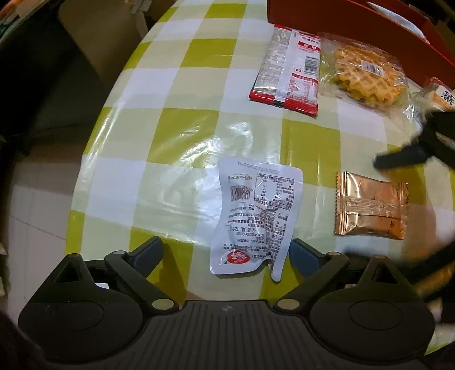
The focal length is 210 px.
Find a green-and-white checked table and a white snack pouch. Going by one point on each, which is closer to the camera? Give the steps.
Green-and-white checked table: at (176, 131), depth ≈ 17.4 cm
White snack pouch: at (253, 216), depth ≈ 15.0 cm
Compare the depths: 15.0 < 17.4
Closer to the camera: white snack pouch
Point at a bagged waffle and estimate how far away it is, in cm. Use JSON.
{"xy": [366, 74], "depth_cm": 15.2}
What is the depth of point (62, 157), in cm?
48.3
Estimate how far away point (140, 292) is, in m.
0.065
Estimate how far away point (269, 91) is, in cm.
17.1
